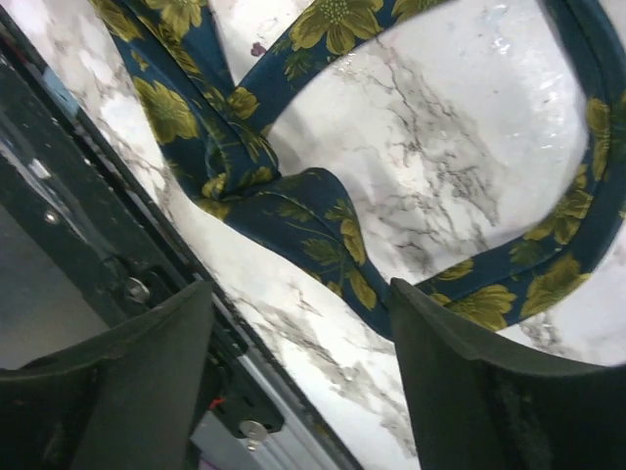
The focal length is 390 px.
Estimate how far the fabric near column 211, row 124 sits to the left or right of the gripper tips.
43 mm to the left
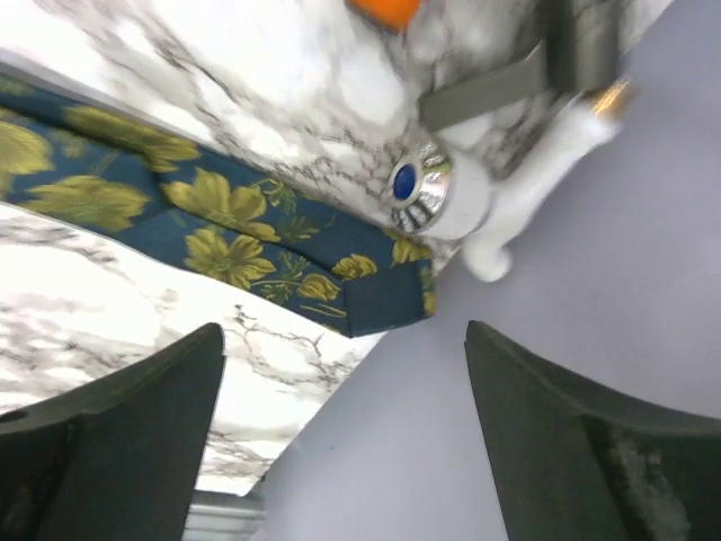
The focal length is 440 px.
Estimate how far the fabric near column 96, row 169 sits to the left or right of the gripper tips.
98 mm to the left
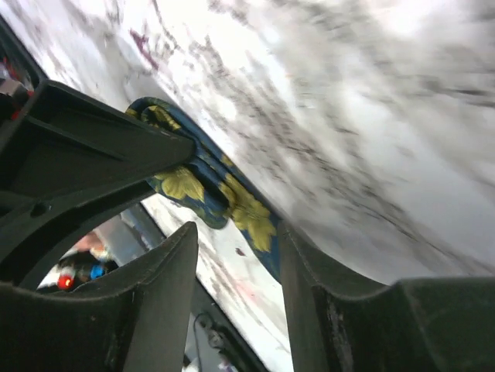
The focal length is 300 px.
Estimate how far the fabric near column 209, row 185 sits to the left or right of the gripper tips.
16 mm to the left
